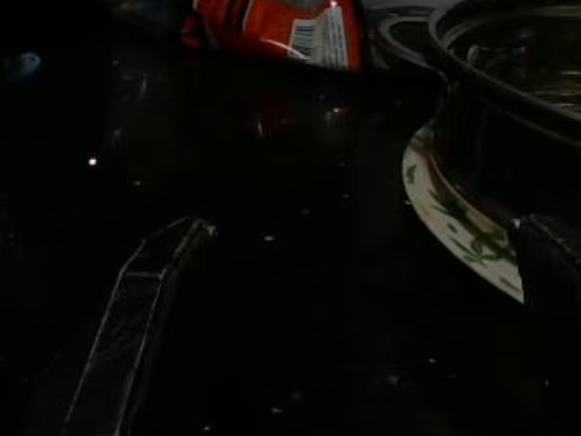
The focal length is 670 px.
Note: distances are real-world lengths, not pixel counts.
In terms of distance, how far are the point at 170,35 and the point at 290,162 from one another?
175mm

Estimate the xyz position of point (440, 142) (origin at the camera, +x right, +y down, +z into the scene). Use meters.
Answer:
(0.052, -0.027, 0.231)

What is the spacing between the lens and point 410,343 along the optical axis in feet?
0.586

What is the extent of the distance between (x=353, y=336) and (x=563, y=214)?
0.066 metres

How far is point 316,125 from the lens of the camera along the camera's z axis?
297 mm

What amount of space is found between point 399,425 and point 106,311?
0.318 feet

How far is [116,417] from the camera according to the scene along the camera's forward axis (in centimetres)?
6.7

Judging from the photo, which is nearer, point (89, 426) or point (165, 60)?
point (89, 426)

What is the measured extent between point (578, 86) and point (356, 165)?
3.93 inches

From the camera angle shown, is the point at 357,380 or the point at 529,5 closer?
the point at 357,380

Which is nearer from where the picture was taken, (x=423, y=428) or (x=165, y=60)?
(x=423, y=428)

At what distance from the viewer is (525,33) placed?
266mm

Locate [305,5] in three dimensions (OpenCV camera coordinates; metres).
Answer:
(0.007, -0.113, 0.349)

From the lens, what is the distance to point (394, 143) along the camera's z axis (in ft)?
0.918

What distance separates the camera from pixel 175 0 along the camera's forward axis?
1.261ft

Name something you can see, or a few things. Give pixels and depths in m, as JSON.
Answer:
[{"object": "orange packet", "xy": [262, 22], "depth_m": 0.348}]

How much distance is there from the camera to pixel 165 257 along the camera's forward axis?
0.292ft

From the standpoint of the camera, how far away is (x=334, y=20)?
0.339 m
